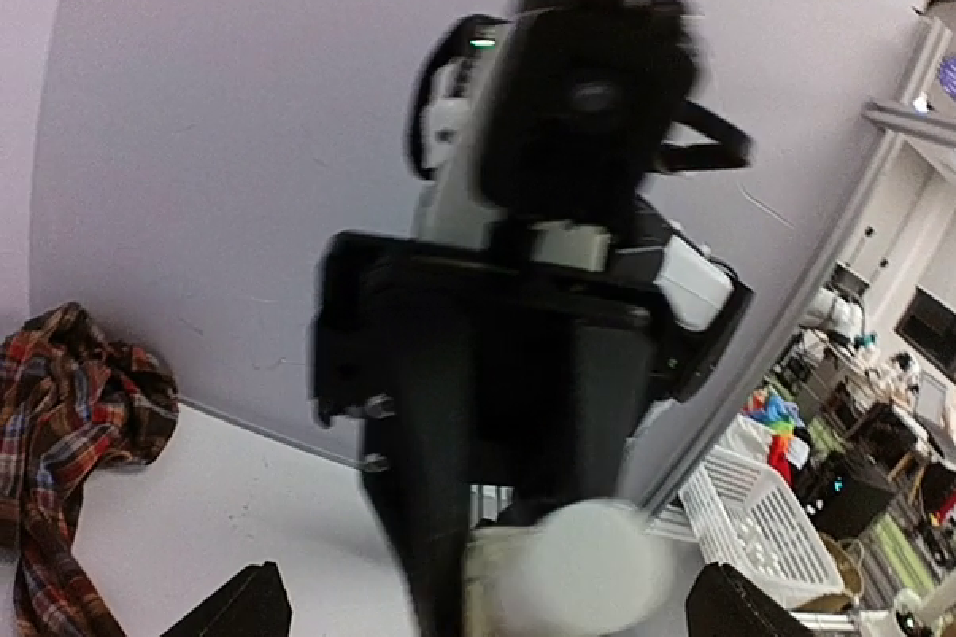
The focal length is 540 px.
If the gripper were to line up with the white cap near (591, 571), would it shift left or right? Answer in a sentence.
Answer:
In the photo, the white cap near (591, 571) is found to the right of the gripper.
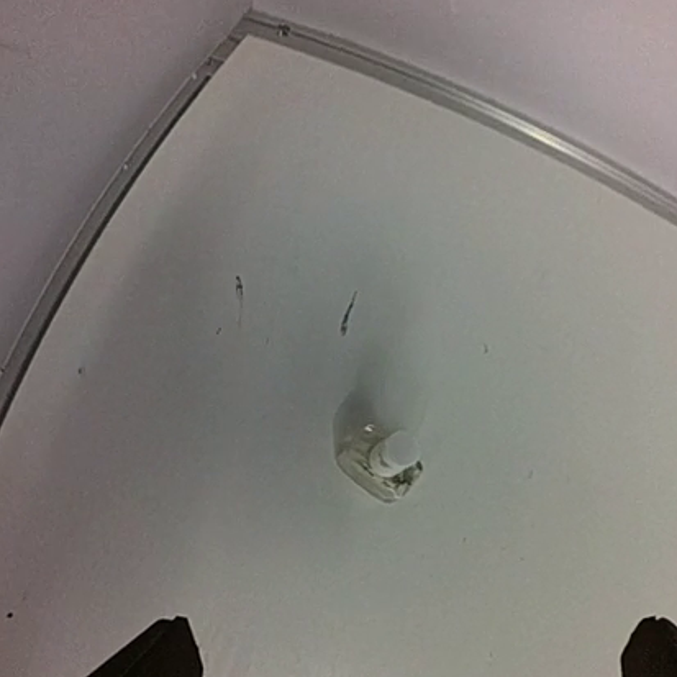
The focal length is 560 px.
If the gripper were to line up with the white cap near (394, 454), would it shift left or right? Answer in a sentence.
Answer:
In the photo, the white cap near (394, 454) is found to the left of the gripper.
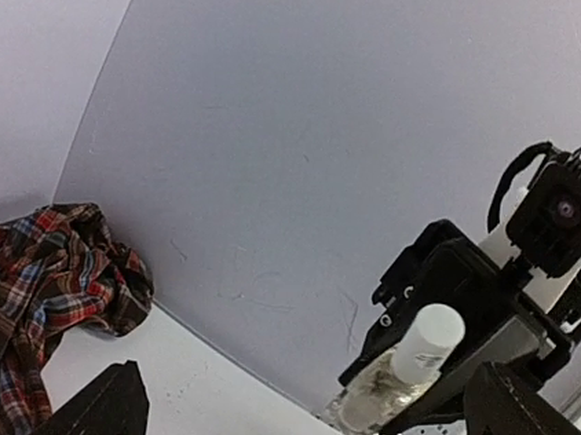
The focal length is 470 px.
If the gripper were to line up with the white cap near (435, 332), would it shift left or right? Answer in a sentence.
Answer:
In the photo, the white cap near (435, 332) is found to the right of the gripper.
